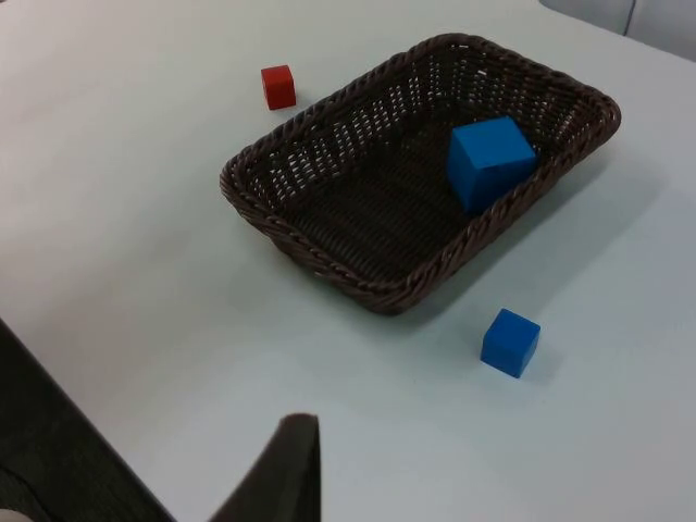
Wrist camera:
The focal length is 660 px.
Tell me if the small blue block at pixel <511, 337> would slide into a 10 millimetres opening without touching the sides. no
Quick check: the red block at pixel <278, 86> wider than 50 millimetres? no
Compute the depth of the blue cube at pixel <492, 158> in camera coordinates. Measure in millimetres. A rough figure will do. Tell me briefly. Close to 513 millimetres.
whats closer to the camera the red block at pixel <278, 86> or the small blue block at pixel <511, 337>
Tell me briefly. The small blue block is closer to the camera.
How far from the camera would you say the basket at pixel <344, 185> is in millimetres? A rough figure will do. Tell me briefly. Depth: 577 millimetres.
